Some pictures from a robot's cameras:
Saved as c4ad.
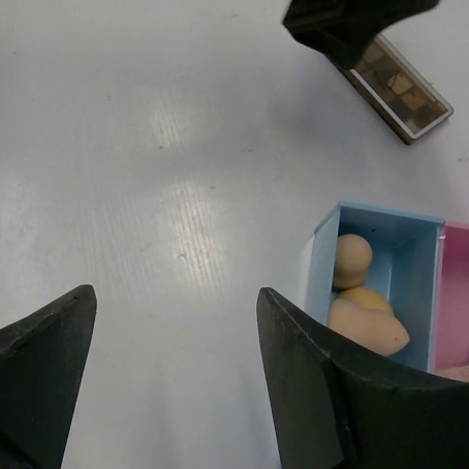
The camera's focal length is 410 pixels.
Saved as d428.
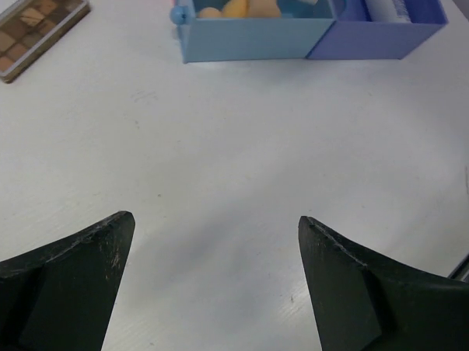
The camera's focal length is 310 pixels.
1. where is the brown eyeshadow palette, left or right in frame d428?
left
